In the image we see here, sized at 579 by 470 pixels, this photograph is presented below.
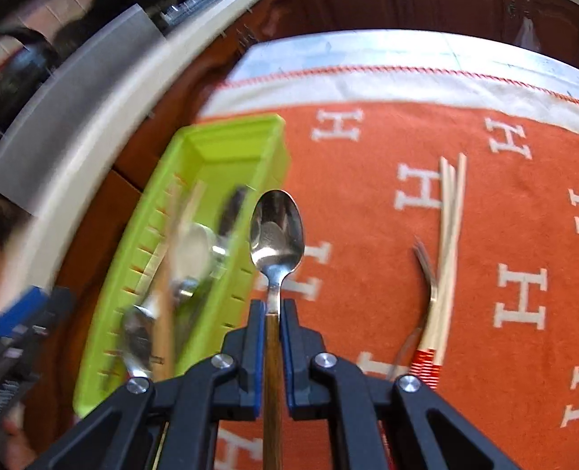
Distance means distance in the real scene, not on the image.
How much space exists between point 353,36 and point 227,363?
462 millimetres

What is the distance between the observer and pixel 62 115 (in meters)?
0.231

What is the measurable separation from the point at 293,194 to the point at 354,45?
0.281 metres

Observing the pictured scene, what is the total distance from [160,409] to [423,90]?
1.087 ft

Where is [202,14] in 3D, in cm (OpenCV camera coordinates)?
(-15.7, -42.6, 37.8)

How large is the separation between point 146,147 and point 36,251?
21.0cm

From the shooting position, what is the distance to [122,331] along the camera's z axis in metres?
0.191

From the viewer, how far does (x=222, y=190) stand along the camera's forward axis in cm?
26.2

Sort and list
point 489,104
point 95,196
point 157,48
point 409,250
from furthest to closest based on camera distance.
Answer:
point 157,48 → point 95,196 → point 489,104 → point 409,250

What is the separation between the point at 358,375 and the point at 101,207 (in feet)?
1.130

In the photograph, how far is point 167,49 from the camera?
0.312m

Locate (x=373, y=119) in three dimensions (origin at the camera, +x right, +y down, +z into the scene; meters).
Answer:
(0.084, -0.113, 0.244)

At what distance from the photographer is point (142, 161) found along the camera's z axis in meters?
0.334

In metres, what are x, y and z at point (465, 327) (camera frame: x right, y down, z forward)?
(0.116, 0.060, 0.144)

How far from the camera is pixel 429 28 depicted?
23.64 inches

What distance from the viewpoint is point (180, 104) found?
1.230ft

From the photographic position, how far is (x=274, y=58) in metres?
0.375

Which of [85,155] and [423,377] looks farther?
[85,155]

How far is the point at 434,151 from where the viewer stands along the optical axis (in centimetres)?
20.8

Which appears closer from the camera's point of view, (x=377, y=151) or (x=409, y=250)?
(x=409, y=250)

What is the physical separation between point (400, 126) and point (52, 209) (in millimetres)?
366

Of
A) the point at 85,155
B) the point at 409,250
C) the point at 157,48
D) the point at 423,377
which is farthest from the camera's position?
the point at 157,48

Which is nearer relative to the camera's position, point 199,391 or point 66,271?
point 199,391
